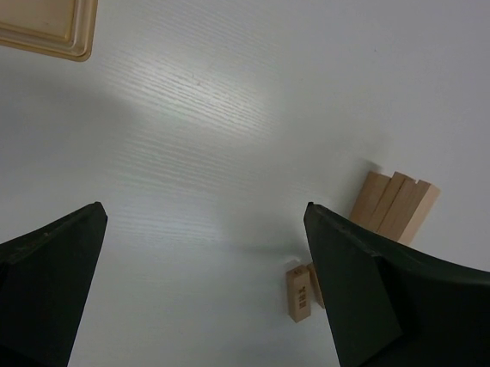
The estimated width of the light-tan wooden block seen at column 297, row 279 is 2.7 centimetres.
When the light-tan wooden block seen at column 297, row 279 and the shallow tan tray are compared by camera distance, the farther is the light-tan wooden block.
